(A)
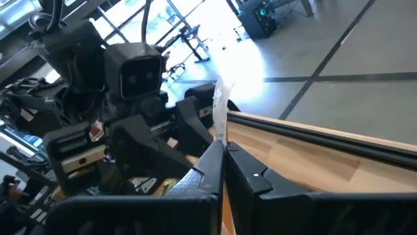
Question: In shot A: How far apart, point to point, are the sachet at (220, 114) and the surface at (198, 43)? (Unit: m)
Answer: 4.73 m

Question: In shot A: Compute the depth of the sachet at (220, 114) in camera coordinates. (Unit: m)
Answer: 0.10 m

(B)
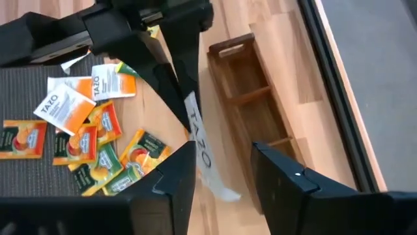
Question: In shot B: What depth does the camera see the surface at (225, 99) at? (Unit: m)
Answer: 0.33 m

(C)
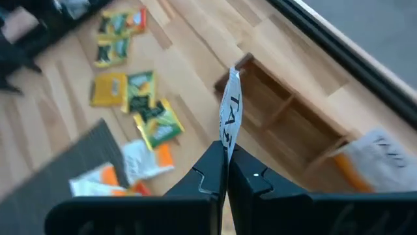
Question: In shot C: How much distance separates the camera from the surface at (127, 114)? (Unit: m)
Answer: 0.38 m

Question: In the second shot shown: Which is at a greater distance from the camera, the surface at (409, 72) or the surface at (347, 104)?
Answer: The surface at (409, 72)

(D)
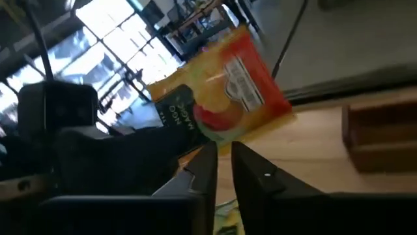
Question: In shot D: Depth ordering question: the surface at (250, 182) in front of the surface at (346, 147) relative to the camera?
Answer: Yes

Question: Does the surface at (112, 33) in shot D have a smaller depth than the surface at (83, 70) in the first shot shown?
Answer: No

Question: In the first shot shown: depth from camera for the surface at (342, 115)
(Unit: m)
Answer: 1.44 m

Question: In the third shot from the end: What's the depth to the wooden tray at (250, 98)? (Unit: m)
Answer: 0.32 m

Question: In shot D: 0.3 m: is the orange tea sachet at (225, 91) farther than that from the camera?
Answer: No

